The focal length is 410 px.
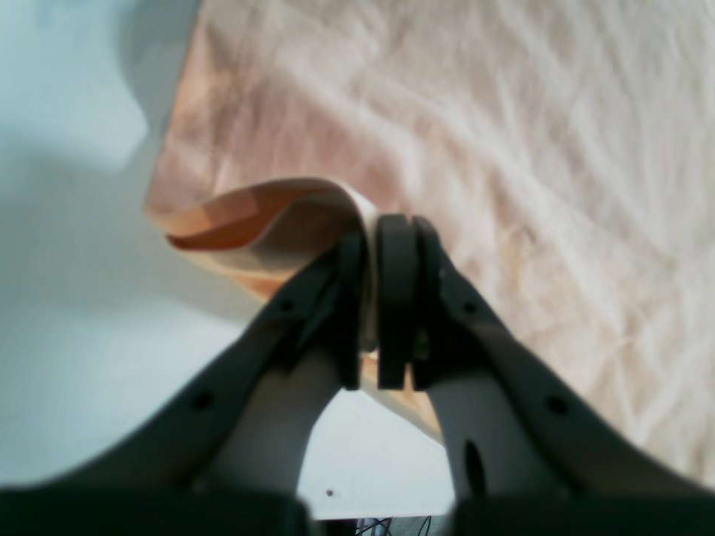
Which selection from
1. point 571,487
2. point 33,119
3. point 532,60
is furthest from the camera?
point 532,60

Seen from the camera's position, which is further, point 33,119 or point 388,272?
point 33,119

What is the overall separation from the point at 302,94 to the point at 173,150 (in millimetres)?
50

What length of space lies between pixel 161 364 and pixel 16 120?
9.0cm

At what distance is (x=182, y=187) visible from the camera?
144mm

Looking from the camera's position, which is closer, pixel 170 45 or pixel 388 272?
pixel 388 272

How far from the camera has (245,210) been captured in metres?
0.123

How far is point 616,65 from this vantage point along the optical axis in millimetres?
203

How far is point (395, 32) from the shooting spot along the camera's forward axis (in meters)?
0.170

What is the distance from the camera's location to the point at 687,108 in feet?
0.717

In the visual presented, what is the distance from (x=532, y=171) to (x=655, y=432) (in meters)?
0.159

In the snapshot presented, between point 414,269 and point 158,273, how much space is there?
0.307ft

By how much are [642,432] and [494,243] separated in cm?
14.0

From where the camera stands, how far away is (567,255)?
190 millimetres

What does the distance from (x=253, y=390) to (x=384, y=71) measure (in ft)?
0.487

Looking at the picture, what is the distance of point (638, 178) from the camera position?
0.208 meters

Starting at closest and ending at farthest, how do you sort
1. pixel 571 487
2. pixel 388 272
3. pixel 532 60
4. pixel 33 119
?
pixel 571 487, pixel 388 272, pixel 33 119, pixel 532 60

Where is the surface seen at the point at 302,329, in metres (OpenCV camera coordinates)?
(-0.011, 0.012, 0.083)

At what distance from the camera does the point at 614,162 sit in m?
0.202

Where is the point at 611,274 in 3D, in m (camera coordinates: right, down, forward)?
(0.131, 0.003, 0.201)

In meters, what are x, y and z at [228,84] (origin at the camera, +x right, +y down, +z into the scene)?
(-0.046, -0.066, 0.148)

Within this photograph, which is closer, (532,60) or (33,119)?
(33,119)

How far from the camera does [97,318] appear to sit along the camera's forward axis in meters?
0.135
